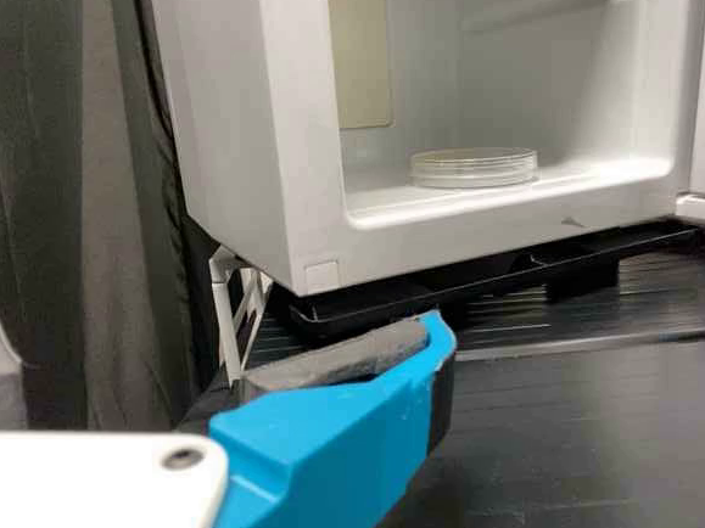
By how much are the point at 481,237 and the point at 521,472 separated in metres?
0.17

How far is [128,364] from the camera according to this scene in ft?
2.69

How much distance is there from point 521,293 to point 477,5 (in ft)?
1.09

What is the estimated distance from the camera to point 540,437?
0.710 feet

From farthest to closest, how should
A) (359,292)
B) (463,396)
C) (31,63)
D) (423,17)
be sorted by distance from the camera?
1. (31,63)
2. (423,17)
3. (359,292)
4. (463,396)

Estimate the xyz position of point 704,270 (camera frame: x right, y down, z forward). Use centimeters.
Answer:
(24.7, 0.5, 38.3)

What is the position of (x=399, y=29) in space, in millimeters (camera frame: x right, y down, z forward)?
(49, -242, 565)

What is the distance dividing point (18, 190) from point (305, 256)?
623mm

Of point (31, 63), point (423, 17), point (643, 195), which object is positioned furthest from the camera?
point (31, 63)

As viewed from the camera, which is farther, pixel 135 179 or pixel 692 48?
pixel 135 179

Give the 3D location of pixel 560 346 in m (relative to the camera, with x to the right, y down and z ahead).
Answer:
(0.112, 0.044, 0.295)

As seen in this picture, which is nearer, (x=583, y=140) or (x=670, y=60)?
(x=670, y=60)

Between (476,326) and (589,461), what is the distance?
0.436 ft

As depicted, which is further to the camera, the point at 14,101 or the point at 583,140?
the point at 14,101

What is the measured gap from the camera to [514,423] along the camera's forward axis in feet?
0.74

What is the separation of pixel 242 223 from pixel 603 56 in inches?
12.13

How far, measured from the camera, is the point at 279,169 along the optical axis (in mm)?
278

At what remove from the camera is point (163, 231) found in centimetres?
79.2

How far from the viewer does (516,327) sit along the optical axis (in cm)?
32.1

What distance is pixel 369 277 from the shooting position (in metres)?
0.31

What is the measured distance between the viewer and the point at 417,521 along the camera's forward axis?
178 mm

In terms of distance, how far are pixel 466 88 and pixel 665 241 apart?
28.7 cm

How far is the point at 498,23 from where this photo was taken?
0.53 m
